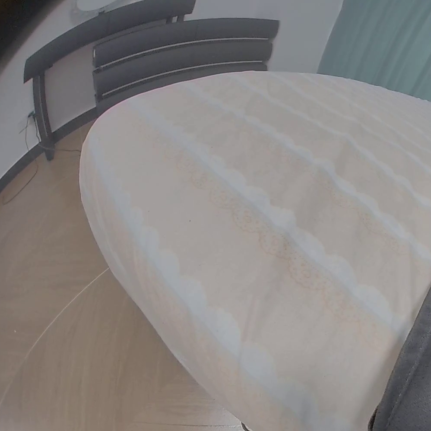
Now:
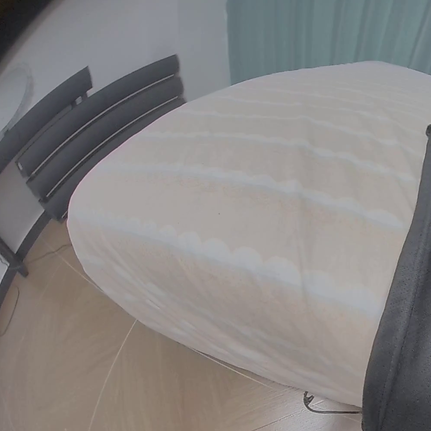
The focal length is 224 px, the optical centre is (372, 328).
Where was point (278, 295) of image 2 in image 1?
[210, 352]
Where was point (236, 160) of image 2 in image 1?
[247, 158]
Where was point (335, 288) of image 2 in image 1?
[273, 376]
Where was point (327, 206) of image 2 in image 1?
[311, 260]
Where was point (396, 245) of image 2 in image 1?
[371, 344]
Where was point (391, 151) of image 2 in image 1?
[421, 213]
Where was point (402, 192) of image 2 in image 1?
[410, 271]
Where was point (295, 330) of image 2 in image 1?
[222, 393]
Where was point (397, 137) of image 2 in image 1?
out of view
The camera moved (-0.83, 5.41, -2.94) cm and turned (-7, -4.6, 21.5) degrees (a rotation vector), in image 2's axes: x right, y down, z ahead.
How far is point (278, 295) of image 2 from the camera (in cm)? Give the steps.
In image 1: (210, 352)
Lens distortion: too large to triangulate
Depth by eye ~ 14.8 cm
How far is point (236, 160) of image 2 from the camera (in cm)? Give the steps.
In image 1: (247, 158)
Lens distortion: too large to triangulate
Depth by eye ~ 17.1 cm
